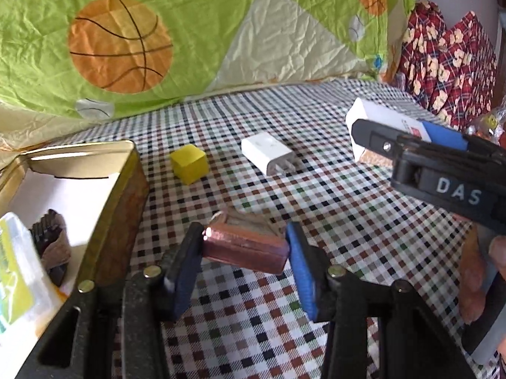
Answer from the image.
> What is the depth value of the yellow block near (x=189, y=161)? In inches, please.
Around 8.5in
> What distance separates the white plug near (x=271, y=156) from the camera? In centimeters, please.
Around 22.4cm
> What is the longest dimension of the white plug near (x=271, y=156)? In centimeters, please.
Around 5.7cm
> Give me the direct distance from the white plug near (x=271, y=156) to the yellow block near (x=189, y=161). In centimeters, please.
Around 7.9cm
